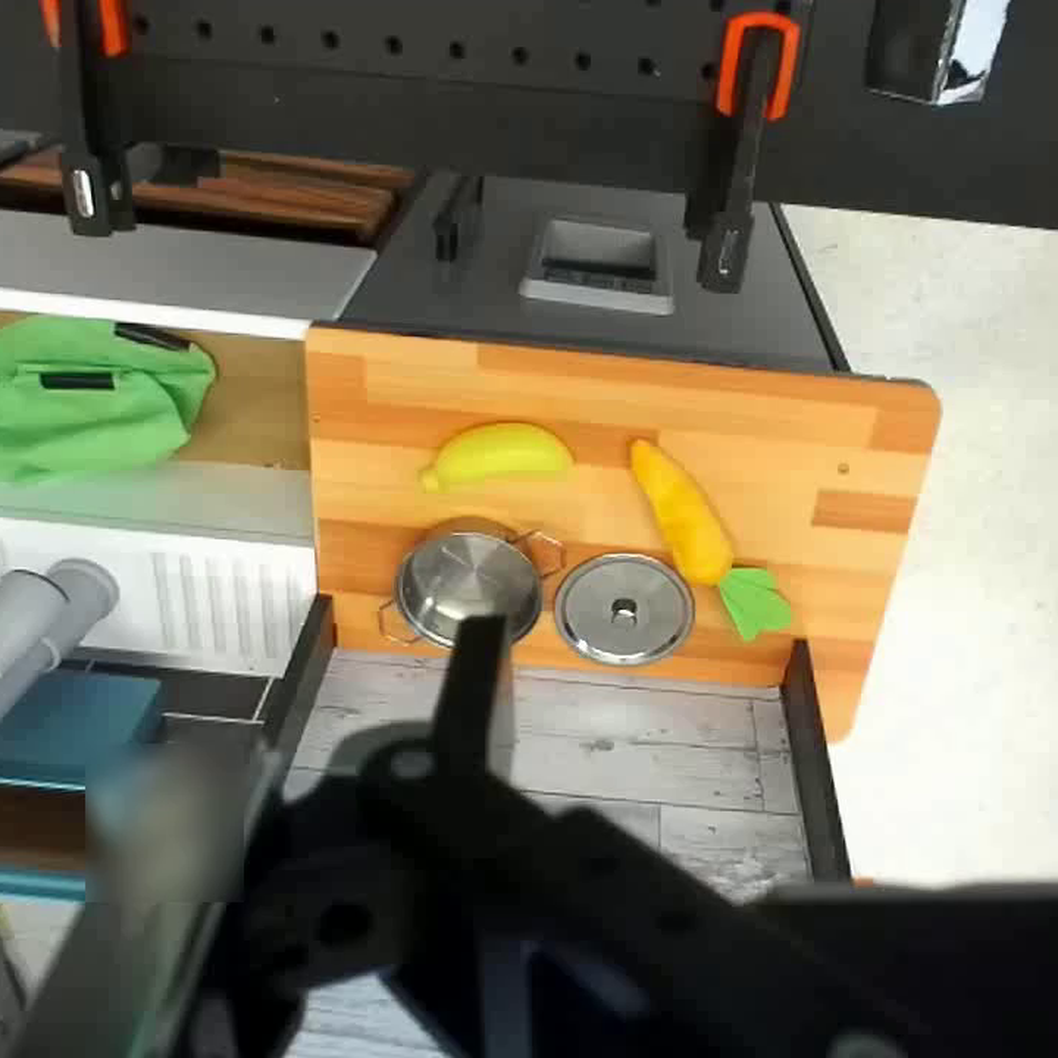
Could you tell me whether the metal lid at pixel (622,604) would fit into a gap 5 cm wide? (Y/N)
N.
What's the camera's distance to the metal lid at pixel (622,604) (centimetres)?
74.9
